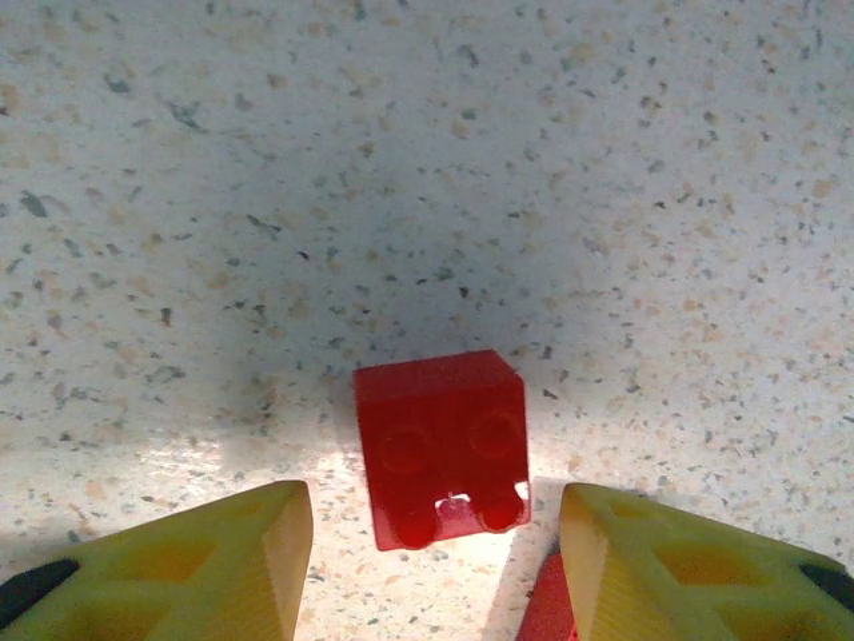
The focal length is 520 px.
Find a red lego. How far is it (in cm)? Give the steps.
Pixel: (443, 433)
Edges: (434, 358), (460, 536)
Apparent size = sqrt((460 - 434)^2 + (536 - 358)^2) = 180 px
Actual size ≈ 3.5 cm
Distance = focal length * actual size / apparent size = 520 * 3.5 / 180 = 10.1 cm
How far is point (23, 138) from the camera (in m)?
0.09
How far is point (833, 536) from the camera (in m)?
0.14
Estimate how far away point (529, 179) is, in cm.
10.6
